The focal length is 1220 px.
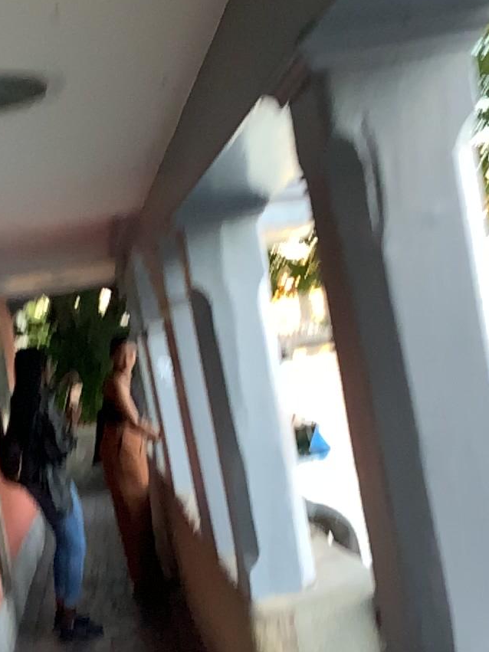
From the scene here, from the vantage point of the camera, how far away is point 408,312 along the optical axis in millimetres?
1735

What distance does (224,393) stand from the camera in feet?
11.7

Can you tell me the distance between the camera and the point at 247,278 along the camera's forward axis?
3.47 meters

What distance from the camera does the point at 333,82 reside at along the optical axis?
1787mm

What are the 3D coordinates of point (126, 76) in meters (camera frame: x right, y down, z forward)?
(-0.25, -0.52, 2.57)

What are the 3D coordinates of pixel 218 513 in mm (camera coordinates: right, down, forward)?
(-90, 654, 4216)

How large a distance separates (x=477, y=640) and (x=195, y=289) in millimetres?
2051

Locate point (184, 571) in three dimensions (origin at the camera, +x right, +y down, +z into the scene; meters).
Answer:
(-0.23, 0.92, 4.52)

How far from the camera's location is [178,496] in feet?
14.6

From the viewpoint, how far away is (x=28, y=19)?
2091mm

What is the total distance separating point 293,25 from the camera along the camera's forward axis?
170 centimetres

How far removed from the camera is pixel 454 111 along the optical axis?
1757 millimetres

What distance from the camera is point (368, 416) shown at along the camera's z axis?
1.77 m
